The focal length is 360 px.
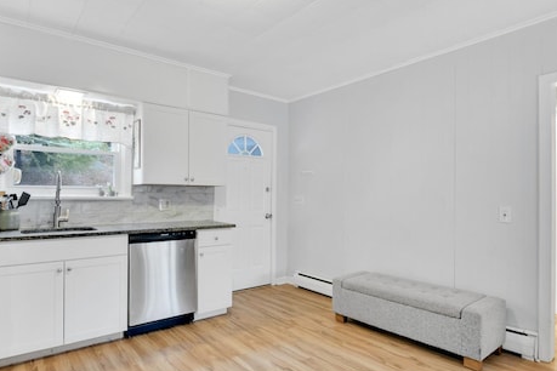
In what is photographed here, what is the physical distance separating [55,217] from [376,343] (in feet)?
9.38

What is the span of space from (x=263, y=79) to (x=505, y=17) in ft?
7.50

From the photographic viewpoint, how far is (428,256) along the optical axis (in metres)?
3.37

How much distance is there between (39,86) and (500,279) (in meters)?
3.94

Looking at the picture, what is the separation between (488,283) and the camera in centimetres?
298

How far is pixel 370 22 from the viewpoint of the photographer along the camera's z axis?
9.23 ft

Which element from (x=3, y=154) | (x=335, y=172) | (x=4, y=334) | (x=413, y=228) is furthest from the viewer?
(x=335, y=172)

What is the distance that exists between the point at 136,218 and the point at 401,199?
262cm

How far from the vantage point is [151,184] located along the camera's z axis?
3.51 meters

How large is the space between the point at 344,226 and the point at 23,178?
10.5 ft

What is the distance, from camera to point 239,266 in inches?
176

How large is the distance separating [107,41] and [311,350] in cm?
305

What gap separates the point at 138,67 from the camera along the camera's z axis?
3.28 m

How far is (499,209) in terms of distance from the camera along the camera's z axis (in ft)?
9.69

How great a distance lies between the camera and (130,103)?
10.9ft

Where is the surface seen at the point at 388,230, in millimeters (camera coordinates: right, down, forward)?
(1114, 467, 3729)

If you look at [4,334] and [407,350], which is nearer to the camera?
[4,334]

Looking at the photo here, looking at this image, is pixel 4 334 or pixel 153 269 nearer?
pixel 4 334

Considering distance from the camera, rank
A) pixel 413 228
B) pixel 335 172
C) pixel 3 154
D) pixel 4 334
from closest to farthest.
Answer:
pixel 4 334
pixel 3 154
pixel 413 228
pixel 335 172

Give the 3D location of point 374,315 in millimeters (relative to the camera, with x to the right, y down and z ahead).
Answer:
(825, 1134, 3148)

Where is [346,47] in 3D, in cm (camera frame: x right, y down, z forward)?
(60, -122, 330)

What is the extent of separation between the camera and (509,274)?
287cm
